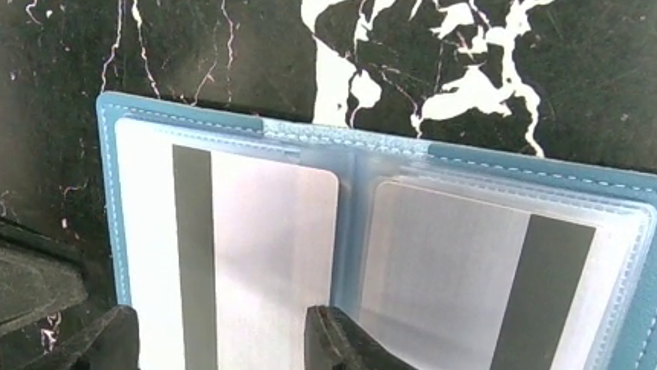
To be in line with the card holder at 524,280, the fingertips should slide 7.3 cm to the right.
